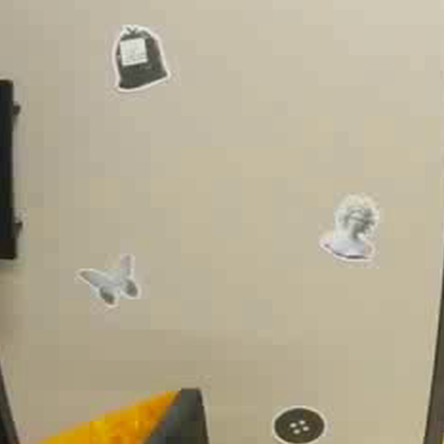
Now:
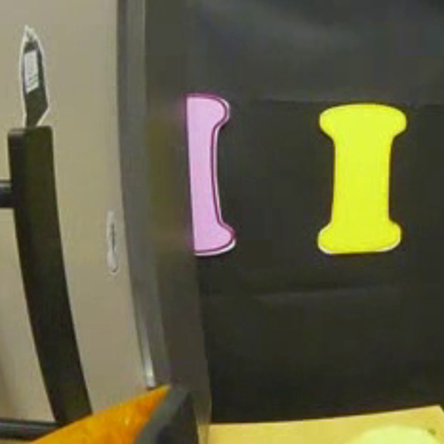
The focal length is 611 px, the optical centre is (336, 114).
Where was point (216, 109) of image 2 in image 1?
hidden
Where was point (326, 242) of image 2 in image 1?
out of view
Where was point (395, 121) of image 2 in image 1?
out of view
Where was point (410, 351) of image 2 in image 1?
out of view
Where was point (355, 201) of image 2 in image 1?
out of view
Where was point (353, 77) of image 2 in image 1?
out of view
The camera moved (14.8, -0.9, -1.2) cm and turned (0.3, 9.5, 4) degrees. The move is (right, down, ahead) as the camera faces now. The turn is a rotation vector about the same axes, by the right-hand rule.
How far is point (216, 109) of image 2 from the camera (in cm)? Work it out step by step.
Same point in image 1: hidden, so can't triangulate
Depth ≈ 92.9 cm
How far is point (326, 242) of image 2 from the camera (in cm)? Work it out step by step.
Same point in image 1: out of view, so can't triangulate
Depth ≈ 97.4 cm
